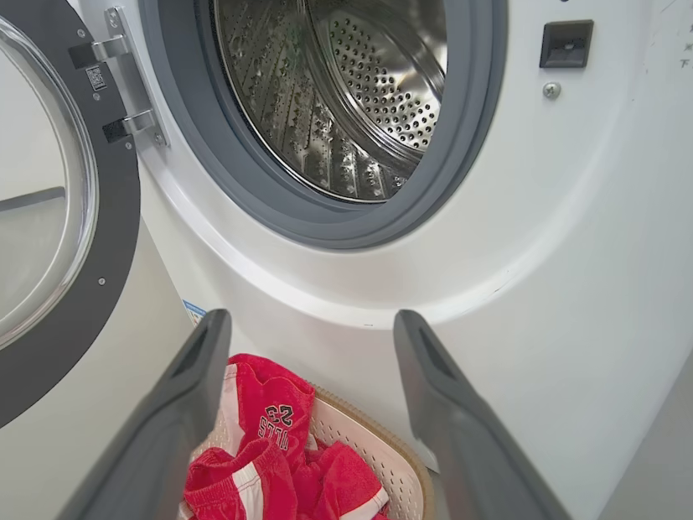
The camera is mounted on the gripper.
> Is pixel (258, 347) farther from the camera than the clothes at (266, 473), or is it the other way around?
Pixel (258, 347)
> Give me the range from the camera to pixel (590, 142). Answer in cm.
23.8 cm
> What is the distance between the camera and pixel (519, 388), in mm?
341 mm
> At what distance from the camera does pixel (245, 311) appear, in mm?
541 mm
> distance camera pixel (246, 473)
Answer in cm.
35.5 cm
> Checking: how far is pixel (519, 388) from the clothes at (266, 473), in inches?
9.3 in
